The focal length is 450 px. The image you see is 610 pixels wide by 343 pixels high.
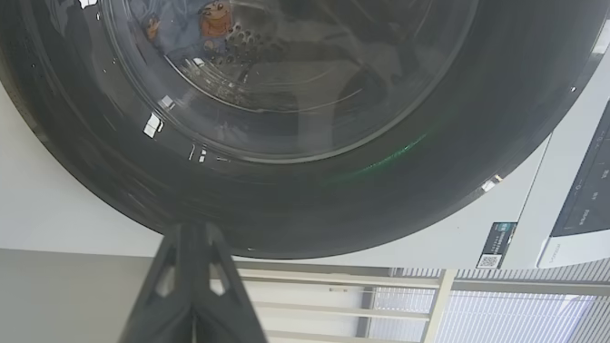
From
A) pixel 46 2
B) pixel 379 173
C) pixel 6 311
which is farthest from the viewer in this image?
pixel 6 311

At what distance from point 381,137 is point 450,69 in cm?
7.5

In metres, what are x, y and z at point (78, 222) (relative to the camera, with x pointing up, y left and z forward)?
(-0.061, 0.254, 0.467)

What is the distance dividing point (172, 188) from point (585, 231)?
1.367 ft

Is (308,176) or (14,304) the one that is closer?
(308,176)

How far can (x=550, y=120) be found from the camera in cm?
36.2

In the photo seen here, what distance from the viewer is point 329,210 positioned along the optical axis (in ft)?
1.363

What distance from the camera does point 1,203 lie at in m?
0.449

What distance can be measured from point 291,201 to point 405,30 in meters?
0.172

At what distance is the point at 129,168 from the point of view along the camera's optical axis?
0.379 metres

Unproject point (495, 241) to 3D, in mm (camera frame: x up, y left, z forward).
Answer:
(-72, -189, 502)

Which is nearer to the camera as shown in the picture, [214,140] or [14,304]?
[214,140]

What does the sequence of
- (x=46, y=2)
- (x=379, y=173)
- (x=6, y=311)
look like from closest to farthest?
(x=46, y=2) → (x=379, y=173) → (x=6, y=311)

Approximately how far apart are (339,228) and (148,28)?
262 millimetres

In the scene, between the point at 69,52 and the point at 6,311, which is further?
the point at 6,311

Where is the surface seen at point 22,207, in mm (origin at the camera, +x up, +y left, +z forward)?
(-43, 318, 453)

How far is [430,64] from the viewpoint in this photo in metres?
0.376

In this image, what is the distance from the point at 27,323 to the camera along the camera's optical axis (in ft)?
2.294

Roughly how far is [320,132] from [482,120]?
0.414ft

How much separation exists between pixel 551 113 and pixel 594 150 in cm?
12.4

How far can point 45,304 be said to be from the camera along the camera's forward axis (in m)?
0.764

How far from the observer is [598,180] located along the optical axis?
0.473 meters

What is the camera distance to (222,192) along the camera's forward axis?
15.92 inches
